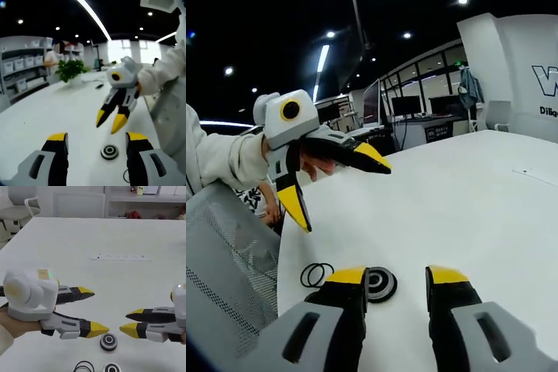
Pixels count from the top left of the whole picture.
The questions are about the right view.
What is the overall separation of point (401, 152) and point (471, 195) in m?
0.436

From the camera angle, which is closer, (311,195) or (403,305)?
(403,305)

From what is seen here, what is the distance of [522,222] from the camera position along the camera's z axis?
16.8 centimetres

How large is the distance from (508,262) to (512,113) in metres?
2.298

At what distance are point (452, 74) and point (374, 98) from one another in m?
3.366

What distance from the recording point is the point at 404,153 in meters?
0.657

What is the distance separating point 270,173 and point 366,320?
0.628 feet

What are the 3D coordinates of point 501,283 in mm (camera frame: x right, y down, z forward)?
(135, 106, 109)

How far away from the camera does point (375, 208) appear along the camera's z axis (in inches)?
12.74

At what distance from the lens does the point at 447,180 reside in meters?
0.359

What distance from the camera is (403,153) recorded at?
25.60 inches

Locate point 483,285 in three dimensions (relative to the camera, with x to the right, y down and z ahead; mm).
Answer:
(115, 107, 119)

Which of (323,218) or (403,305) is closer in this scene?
(403,305)

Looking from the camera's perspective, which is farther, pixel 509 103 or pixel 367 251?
pixel 509 103

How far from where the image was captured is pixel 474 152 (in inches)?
19.61

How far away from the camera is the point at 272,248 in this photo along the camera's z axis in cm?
28.1

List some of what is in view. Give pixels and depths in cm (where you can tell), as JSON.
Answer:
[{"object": "wheel", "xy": [382, 285], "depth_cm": 14.7}, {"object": "rings", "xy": [316, 273]}]

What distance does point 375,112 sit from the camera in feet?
2.466
